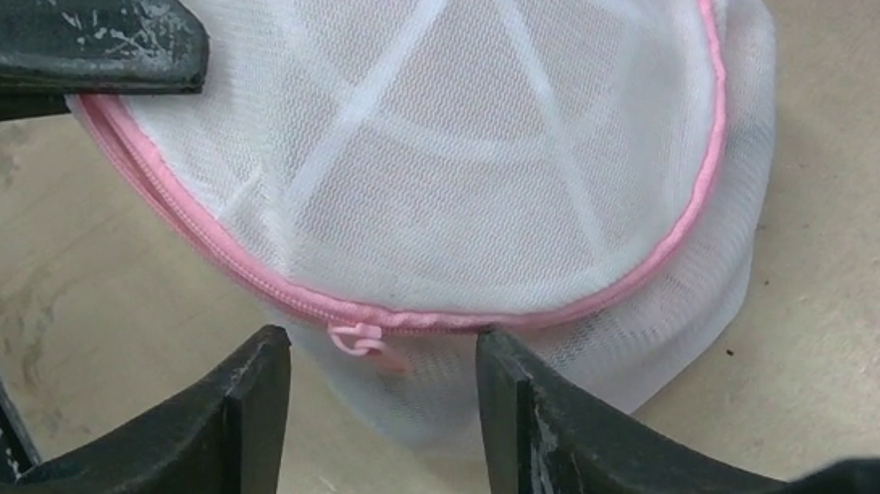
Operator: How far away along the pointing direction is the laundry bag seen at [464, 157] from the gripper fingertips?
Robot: Approximately 2.6 centimetres
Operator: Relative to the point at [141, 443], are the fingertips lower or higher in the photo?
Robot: Higher
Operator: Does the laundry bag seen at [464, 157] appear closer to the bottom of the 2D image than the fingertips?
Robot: No
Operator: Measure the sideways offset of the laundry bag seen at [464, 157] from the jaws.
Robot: Right 1.7 centimetres
